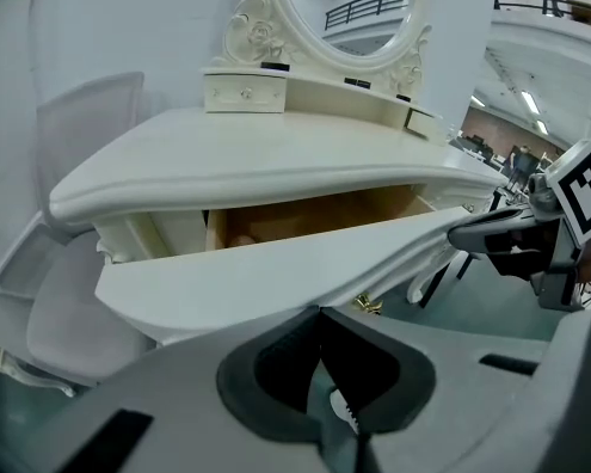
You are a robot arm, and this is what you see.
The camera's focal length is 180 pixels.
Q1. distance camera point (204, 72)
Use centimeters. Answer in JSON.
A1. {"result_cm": 25.2}

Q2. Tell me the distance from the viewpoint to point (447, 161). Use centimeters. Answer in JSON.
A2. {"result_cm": 25.2}

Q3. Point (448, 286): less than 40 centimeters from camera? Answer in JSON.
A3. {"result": false}

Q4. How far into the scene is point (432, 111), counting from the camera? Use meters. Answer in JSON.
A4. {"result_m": 0.547}

